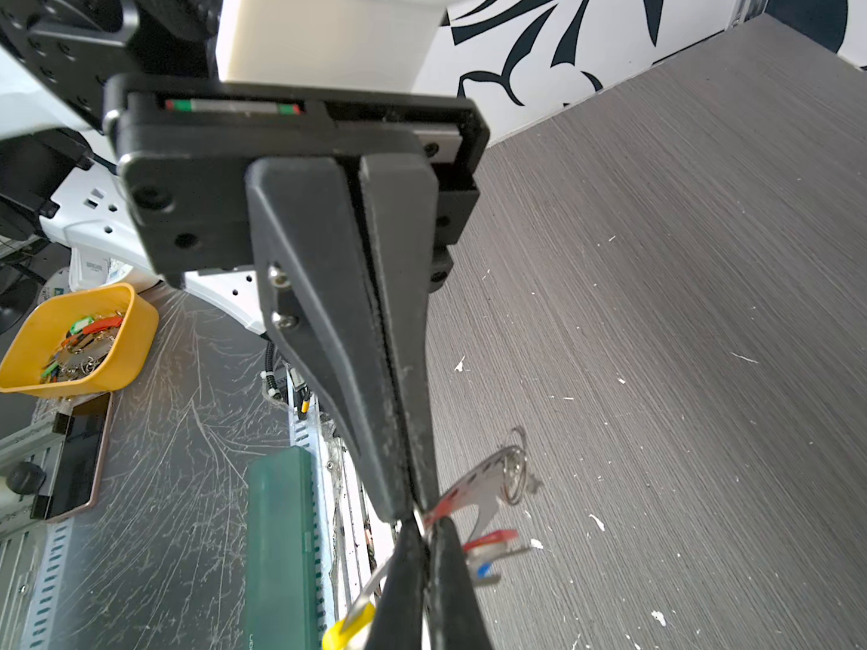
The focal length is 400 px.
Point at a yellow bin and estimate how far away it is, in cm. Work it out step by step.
Position in the image: (52, 317)
Endpoints: (7, 351), (155, 331)
Apparent size = sqrt((155 - 7)**2 + (351 - 331)**2) = 149 px
Real size ~ 25.2 cm
Distance from the camera = focal length * real size / apparent size = 400 * 25.2 / 149 = 67.7 cm
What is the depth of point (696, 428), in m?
0.385
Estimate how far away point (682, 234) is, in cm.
48.1
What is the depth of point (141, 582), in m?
0.472
